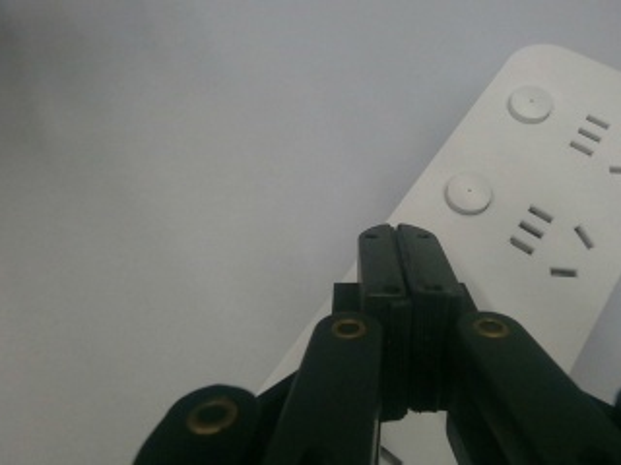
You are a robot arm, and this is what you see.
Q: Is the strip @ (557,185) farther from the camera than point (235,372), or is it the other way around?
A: Point (235,372) is further away.
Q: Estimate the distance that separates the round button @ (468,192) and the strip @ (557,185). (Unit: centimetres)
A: It's about 2.9 cm.
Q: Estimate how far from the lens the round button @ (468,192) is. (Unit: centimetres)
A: It's about 13.1 cm away.
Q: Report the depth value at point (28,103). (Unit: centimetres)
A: Estimated at 21.6 cm.
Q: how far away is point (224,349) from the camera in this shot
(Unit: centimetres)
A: Looks like 15.7 cm.
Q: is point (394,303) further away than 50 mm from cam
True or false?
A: True.
